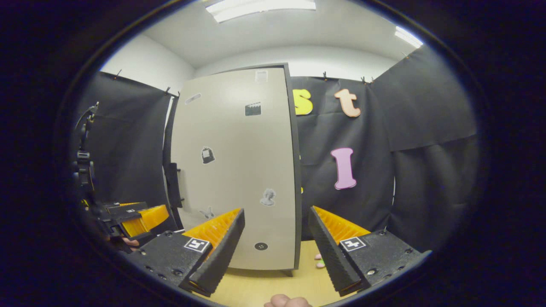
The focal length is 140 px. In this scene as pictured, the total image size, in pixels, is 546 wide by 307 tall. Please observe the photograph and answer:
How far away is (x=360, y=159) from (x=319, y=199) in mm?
412

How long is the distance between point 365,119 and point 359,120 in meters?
0.056

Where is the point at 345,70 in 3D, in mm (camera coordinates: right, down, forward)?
(654, -898, 873)

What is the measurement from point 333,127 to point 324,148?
182 millimetres

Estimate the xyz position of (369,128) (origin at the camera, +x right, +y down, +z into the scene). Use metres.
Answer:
(0.697, -0.235, 0.800)

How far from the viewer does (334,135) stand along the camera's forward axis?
0.845 meters

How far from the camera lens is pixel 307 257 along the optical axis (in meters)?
0.508

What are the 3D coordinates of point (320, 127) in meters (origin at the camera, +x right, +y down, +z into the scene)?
(0.318, -0.226, 0.874)

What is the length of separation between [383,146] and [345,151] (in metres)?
0.335

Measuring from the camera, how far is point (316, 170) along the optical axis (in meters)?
0.824

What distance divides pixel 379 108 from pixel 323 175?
0.780 m

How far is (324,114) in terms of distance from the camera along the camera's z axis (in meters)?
0.881

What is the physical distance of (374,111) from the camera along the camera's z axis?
0.797 metres

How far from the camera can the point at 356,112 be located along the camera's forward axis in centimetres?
82.6

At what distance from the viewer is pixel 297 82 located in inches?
37.98

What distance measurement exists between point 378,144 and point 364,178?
0.982 feet

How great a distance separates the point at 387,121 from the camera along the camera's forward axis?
73.0 cm

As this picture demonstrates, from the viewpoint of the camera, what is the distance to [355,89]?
0.844 meters
